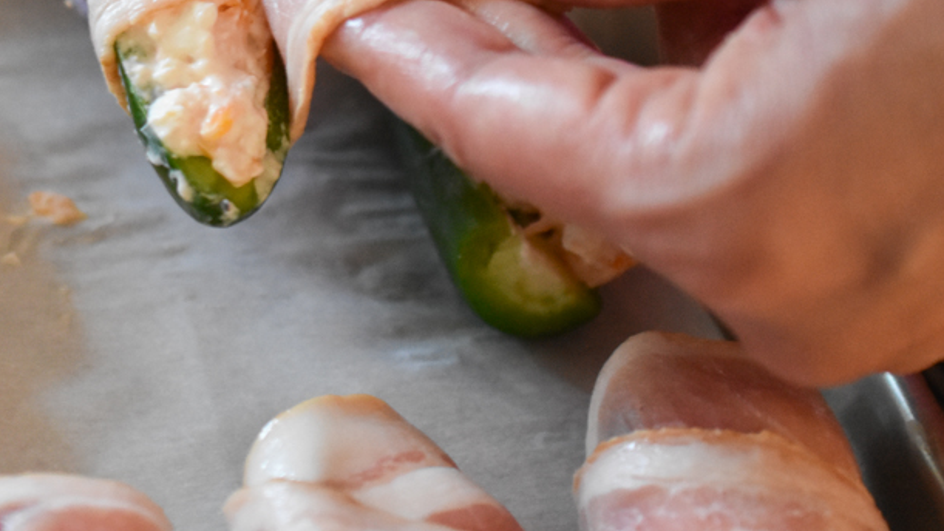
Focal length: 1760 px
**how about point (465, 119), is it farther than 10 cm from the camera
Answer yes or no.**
yes

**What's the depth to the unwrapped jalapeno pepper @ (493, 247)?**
24.7 cm

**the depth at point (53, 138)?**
27.6 cm

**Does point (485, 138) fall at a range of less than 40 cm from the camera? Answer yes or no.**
yes

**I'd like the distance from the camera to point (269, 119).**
23.6 cm

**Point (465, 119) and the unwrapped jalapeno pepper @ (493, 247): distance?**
5.4 cm

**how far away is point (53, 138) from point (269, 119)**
5.3 cm

